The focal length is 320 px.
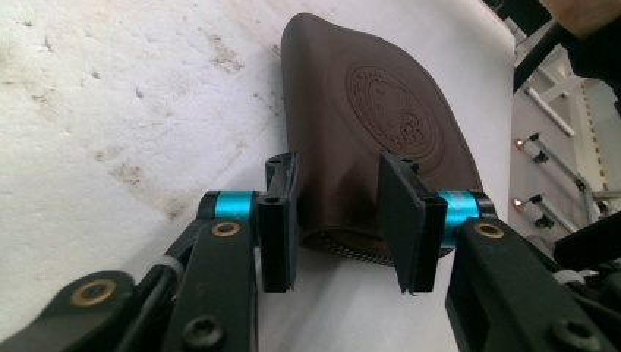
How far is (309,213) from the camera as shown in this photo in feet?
0.294

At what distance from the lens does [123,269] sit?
3.33 inches

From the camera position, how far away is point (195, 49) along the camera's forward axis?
13.4cm

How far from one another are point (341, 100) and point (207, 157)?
5.1cm

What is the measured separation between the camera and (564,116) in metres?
2.704

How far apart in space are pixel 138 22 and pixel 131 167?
0.217 feet

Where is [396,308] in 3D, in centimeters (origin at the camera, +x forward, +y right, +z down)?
(12.2, 3.3, 5.1)

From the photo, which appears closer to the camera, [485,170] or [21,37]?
[21,37]

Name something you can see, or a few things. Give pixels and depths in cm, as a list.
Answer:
- pouch [366,94]: 12.2 cm

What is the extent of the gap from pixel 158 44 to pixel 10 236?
0.274 feet

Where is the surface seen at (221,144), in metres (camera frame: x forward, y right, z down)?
(0.118, -0.033, -0.012)

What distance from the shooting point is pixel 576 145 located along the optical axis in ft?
8.430

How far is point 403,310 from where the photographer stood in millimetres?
123

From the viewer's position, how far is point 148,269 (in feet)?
0.286

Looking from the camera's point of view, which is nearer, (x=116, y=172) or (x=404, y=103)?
(x=116, y=172)

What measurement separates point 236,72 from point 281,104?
2.4 cm

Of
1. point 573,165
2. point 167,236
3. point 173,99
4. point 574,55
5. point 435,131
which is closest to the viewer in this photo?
point 167,236

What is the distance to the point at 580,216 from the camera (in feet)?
6.360
